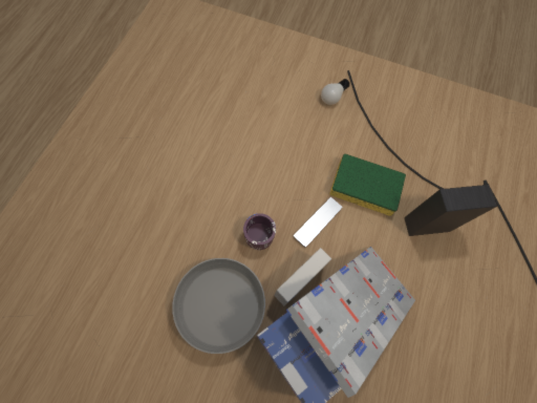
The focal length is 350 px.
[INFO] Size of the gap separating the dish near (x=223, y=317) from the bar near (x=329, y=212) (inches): 3
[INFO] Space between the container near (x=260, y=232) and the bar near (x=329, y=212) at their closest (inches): 1
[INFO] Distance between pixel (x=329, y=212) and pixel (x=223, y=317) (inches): 8
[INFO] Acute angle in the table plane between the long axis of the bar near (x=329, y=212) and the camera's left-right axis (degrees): 47
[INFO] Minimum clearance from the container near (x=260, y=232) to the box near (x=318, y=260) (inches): 2
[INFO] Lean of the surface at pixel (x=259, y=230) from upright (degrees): 89
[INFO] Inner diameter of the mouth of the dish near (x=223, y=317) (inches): 5
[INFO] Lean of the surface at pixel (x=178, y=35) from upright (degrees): 90
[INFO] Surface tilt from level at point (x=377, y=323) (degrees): 42
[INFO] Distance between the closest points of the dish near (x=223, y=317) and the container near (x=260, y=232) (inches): 1
